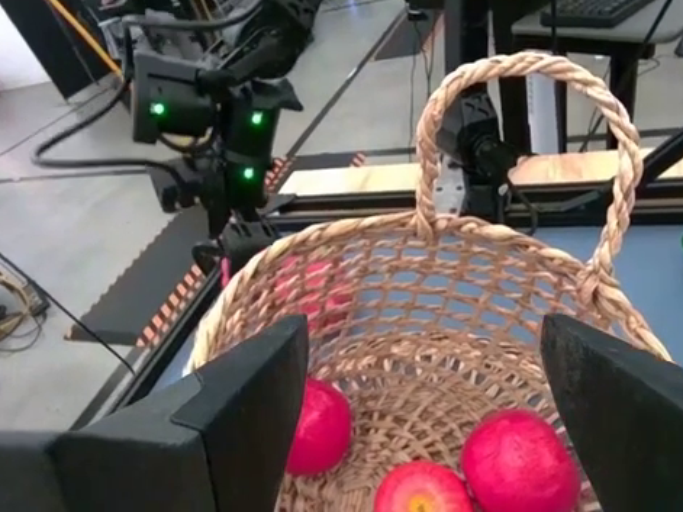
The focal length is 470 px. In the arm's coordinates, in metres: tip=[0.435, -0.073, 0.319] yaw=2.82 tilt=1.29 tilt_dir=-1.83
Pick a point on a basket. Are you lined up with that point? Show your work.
Basket: at (495, 293)
Going straight down, the gripper lands: below the picture
Error right in the picture ≈ 0.043 m
Error up in the picture ≈ 0.208 m
Picture right, in the arm's axes = (cos(yaw), sin(yaw)) = (cos(2.82), sin(2.82)) = (-0.949, 0.316)
Picture up, in the arm's axes = (-sin(yaw), cos(yaw)) = (-0.316, -0.949)
Move = error right × picture right + error up × picture up = 0.043 × (-0.949, 0.316) + 0.208 × (-0.316, -0.949) = (-0.107, -0.184) m
Target = tip + move = (0.435, -0.073) + (-0.107, -0.184) = (0.328, -0.257) m
Distance to move = √((-0.107)² + (-0.184)²) = 0.213 m
Lined up (within 0.02 m)? 0.213 ≥ 0.02, so no
